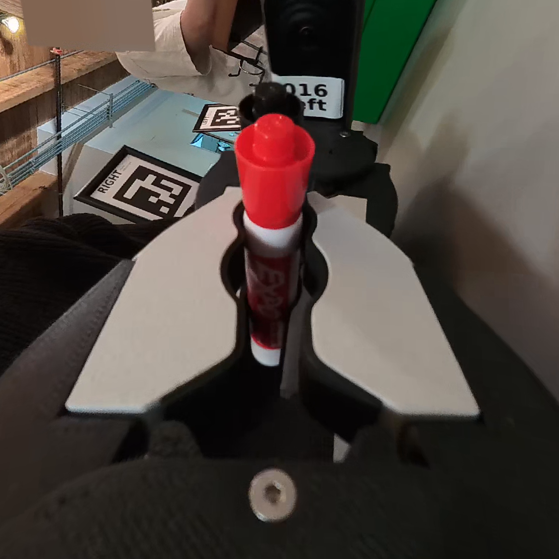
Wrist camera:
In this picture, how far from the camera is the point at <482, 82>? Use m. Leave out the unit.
0.192

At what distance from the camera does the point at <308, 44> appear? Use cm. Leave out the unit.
17.2

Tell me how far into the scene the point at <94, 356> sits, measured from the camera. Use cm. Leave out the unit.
7.5

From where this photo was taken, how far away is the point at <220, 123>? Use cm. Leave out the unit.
170.9

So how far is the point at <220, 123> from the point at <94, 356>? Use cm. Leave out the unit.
180.3

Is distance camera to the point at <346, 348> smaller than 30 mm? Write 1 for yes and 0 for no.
0

